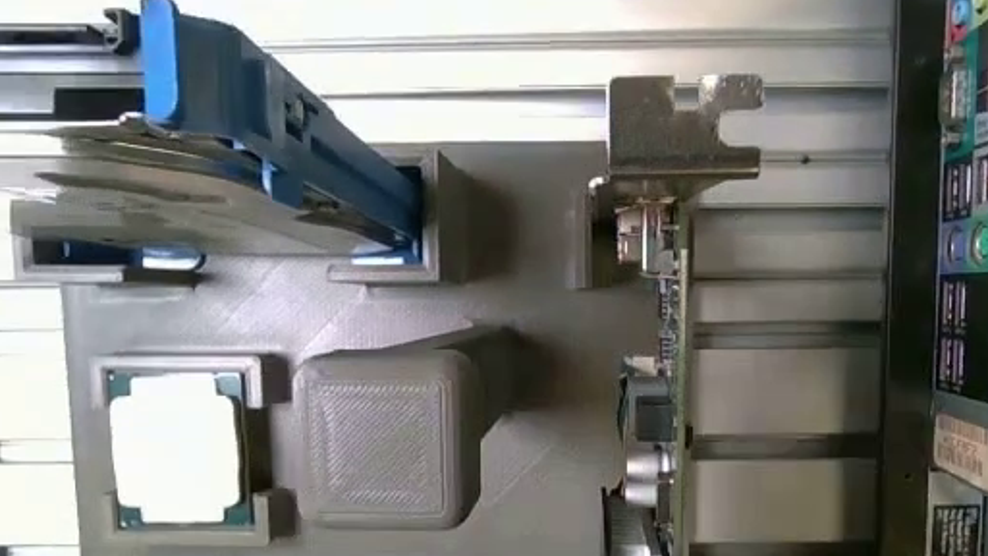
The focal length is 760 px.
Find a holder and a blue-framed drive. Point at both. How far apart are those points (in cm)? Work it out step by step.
Holder: pixel (388, 429), depth ≈ 12.1 cm
Blue-framed drive: pixel (255, 111), depth ≈ 11.0 cm
Offset in the image plane ≈ 5.0 cm
Depth offset = 12.1 − 11.0 = 1.1 cm
Straight-line distance = √(offset in the image plane² + depth offset²) = √(5.0² + 1.1²) = 5.1 cm
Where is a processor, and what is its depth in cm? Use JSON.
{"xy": [176, 452], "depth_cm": 25.1}
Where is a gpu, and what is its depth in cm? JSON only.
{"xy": [655, 437], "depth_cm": 14.9}
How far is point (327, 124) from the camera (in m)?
0.146
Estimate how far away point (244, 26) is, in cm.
25.7
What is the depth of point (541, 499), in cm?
26.6
